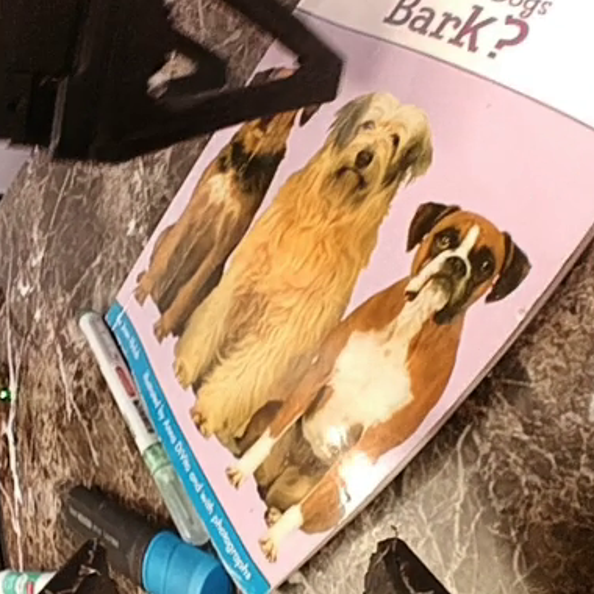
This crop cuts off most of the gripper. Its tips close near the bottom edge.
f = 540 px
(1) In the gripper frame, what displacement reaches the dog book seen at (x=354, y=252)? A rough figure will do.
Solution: Right by 3 cm, up by 3 cm, forward by 8 cm.
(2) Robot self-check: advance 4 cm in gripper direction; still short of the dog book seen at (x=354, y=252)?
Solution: Yep.
